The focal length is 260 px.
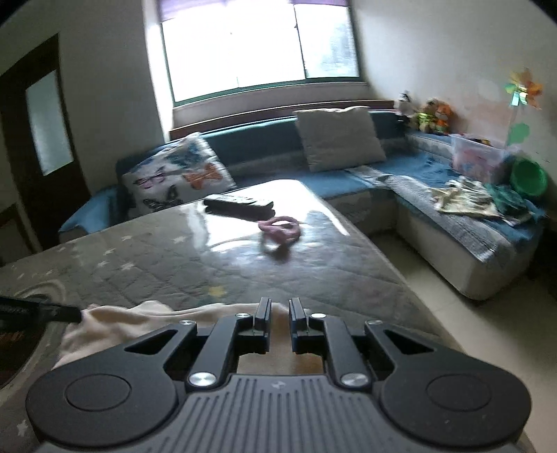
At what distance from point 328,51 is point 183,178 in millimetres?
2190

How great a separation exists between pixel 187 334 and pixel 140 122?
2054mm

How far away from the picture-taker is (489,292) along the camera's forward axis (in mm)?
891

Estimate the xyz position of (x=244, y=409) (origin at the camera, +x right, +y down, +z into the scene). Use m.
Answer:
(-0.008, 0.036, 0.047)

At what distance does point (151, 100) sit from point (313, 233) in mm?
1868

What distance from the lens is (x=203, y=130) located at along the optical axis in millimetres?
1978

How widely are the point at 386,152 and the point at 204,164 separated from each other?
138.6cm

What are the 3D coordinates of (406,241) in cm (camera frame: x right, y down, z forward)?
(77.7, -0.2, 145.1)

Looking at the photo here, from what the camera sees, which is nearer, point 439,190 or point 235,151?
point 439,190

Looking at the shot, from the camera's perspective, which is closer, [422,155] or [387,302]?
[387,302]

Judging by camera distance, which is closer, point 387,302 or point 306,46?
point 387,302

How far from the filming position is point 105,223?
131.7 cm

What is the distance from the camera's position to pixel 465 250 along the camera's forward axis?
88.8 cm

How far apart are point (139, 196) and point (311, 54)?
2.280 meters

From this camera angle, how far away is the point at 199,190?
146.2 cm

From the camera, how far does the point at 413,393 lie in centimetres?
4.7

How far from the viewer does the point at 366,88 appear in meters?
2.401

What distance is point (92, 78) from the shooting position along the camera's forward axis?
4.244 feet

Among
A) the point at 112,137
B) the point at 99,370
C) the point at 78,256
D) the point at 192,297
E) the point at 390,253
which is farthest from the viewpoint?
the point at 112,137

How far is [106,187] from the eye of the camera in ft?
5.122

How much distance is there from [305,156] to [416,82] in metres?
1.235

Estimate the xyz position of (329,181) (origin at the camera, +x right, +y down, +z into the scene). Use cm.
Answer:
(31.2, -37.7, 155.1)

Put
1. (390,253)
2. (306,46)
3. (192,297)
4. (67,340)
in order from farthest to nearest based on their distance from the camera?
(306,46), (390,253), (192,297), (67,340)
